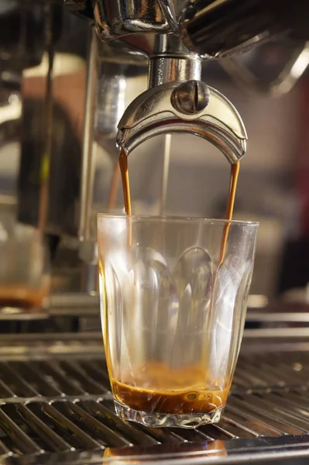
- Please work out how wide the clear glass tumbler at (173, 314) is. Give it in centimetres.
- It measures about 6.0 centimetres.
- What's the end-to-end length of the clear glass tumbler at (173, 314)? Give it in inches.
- Estimated 3.4 inches.
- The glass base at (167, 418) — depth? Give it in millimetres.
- 443 millimetres, roughly.
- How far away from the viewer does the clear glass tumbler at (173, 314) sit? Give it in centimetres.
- Depth: 44.3 centimetres.
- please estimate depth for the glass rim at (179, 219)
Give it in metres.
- 0.441 metres.
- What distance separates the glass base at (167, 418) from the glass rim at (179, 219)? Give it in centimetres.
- 8.3 centimetres
